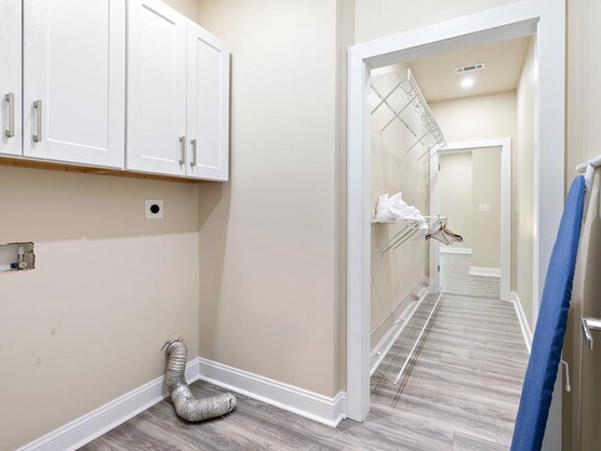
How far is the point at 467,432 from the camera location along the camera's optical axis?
5.67 feet

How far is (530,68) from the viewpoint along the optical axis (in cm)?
294

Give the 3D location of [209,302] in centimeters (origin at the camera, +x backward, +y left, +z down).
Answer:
(-233, 65, 55)

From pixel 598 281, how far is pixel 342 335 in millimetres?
1256

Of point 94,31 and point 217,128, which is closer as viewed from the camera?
point 94,31

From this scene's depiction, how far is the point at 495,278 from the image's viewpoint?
563 centimetres

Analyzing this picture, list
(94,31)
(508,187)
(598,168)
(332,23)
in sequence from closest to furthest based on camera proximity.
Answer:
(598,168) < (94,31) < (332,23) < (508,187)

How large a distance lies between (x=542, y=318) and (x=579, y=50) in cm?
103

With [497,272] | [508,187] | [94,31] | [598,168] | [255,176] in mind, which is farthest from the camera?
[497,272]

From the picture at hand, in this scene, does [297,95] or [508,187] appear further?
[508,187]

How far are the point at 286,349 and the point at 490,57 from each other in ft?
12.3

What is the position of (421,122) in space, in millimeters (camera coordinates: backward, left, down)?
(-4347, -1685, -1428)

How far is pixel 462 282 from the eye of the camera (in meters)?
5.43

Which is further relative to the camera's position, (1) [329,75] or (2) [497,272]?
(2) [497,272]

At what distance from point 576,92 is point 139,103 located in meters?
1.96

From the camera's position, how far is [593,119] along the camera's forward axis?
1024mm

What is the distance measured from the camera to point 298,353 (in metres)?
1.94

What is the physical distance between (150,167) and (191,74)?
0.63m

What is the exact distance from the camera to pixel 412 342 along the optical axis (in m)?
2.99

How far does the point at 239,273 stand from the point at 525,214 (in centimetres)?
301

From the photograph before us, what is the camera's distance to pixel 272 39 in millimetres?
2001

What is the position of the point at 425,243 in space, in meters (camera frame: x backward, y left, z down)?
(-4.85, -1.95, 0.29)

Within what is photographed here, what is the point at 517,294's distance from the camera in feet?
13.4
